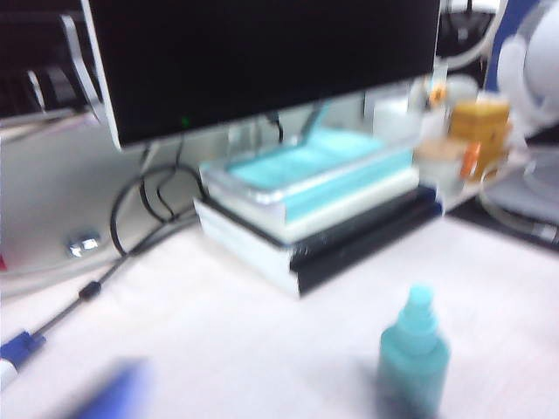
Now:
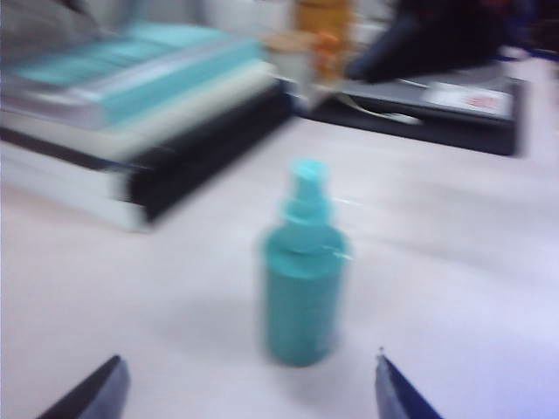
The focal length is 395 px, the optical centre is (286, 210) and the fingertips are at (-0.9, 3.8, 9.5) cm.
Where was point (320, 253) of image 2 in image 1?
[422, 355]
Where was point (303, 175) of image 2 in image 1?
[412, 299]
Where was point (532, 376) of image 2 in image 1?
out of view
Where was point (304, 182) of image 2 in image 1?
[414, 306]
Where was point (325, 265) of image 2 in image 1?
[426, 366]
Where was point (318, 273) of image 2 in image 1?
[418, 371]
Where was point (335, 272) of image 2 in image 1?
[435, 372]
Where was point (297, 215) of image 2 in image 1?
[405, 325]
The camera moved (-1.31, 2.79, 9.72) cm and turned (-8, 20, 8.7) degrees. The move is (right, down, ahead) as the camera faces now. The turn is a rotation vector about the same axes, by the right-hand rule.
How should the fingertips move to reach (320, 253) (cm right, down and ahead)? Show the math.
In image 1: (422, 355)
Lens distortion: small, but the point shifts too little to triangulate reliably
Depth by eye ≈ 17.9 cm
Right of the camera = (x − centre x) × depth / focal length = (320 − 286) × 17.9 / 395 = 1.5 cm
Down from the camera = (y − centre y) × depth / focal length = (253 − 210) × 17.9 / 395 = 1.9 cm
Offset = (right, down, depth) − fingertips = (1.5, 1.9, 17.9) − (-0.9, 3.8, 9.5) = (2.4, -1.9, 8.4) cm
Between the fingers? no
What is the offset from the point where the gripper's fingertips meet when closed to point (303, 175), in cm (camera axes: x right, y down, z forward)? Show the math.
In image 1: (412, 299)
Lens distortion: small
Corrected for the turn = (412, 299) rotated by (8, -20, -8.7) degrees = (276, 231)
Parallax in y = 231 − 175 = 56 px
Pixels from centre = 231 − 210 = 21 px
Depth = (focal length × move down − pixels from centre × move ahead) / parallax = (395 × 2.79 − 21 × 9.72) / 56 = (1102.05 − 204.12) / 56 = 897.93 / 56 = 16.0 cm
Right of the camera = (x − centre x) × depth / focal length = (303 − 286) × 16.0 / 395 = 0.7 cm
Down from the camera = (y − centre y) × depth / focal length = (175 − 210) × 16.0 / 395 = -1.4 cm
Offset = (right, down, depth) − fingertips = (0.7, -1.4, 16.0) − (-0.9, 3.8, 9.5) = (1.6, -5.2, 6.5) cm
Between the fingers? no
